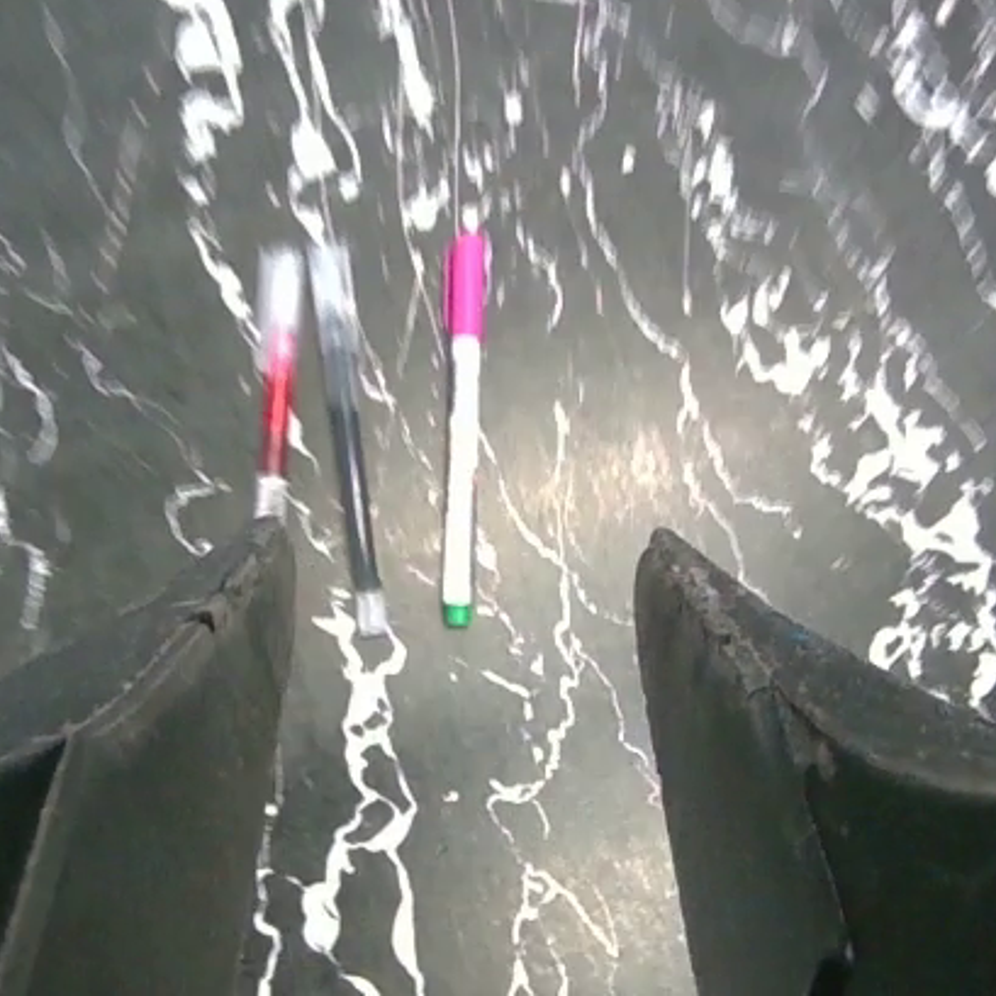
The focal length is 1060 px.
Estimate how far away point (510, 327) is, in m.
0.391
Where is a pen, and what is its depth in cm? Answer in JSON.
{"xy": [463, 264], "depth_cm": 38.7}
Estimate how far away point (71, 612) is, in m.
0.358
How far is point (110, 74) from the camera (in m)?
0.400
